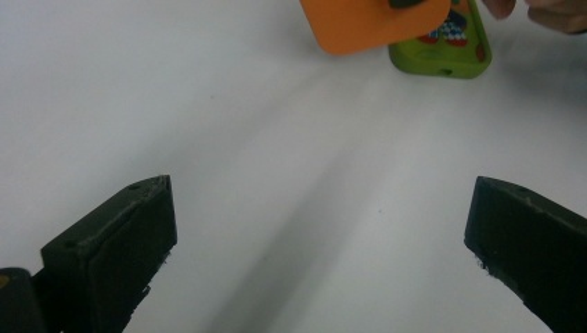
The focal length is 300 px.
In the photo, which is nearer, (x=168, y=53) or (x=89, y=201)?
(x=89, y=201)

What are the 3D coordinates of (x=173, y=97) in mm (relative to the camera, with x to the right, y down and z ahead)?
(-76, -43, 189)

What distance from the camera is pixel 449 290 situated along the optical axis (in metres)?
0.172

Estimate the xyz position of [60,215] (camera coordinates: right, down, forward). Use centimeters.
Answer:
(-12.4, 2.6, 15.8)

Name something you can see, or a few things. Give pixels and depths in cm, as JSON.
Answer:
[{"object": "green phone case", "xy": [443, 49], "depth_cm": 21.7}, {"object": "orange case", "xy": [374, 24], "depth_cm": 17.0}]

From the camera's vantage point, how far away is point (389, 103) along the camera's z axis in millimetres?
209

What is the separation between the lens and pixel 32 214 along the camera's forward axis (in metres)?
0.157

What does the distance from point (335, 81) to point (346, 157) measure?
0.057 m

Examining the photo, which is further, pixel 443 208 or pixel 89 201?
pixel 443 208

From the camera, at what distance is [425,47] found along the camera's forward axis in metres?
0.215

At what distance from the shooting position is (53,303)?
0.181 ft

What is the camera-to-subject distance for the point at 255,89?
0.199 m

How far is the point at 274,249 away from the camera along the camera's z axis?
16.7 cm

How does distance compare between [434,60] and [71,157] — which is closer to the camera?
[71,157]

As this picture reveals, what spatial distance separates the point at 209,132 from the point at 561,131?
0.253 metres

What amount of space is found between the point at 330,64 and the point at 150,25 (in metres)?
0.127

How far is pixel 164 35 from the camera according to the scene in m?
0.204

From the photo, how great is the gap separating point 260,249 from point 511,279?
0.385 feet
